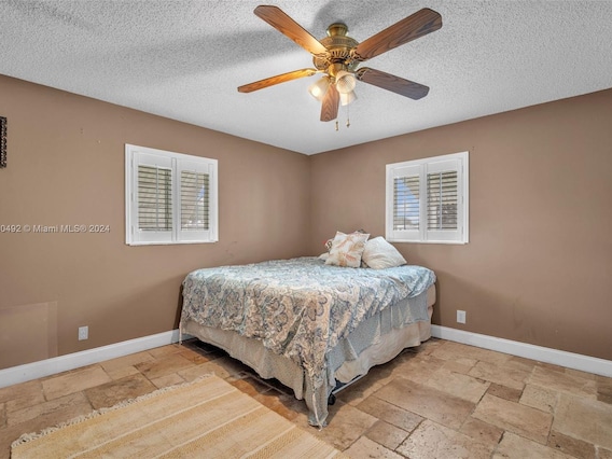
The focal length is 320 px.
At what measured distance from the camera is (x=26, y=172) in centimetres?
257

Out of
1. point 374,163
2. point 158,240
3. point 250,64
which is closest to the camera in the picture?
point 250,64

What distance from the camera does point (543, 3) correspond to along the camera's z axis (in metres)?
1.61

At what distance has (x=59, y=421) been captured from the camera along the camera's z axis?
6.64ft

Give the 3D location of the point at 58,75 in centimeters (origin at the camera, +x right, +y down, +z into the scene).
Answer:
(-185, -115, 248)

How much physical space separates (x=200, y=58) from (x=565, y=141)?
9.90 feet

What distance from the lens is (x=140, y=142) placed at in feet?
10.4

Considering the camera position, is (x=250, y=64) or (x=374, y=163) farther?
(x=374, y=163)

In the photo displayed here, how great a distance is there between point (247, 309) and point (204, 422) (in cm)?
78

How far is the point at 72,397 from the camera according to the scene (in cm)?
231

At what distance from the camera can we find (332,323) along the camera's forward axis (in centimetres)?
207

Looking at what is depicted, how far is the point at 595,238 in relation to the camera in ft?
8.39

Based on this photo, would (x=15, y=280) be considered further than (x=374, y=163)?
No

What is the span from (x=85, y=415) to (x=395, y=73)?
3116 millimetres

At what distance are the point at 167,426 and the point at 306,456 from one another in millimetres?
889

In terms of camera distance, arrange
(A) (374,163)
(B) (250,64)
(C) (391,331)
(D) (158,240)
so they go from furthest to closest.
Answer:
(A) (374,163), (D) (158,240), (C) (391,331), (B) (250,64)

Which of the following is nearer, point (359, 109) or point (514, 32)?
point (514, 32)

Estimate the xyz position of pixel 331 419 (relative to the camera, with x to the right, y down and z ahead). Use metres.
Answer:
(0.16, 1.19, 2.00)

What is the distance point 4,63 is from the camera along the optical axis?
90.1 inches

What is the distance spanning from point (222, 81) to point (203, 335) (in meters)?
2.27

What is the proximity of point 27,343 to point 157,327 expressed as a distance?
0.98 metres

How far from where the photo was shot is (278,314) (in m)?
2.23

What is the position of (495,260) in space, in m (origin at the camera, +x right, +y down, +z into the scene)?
(1.86, 0.30, 3.08)
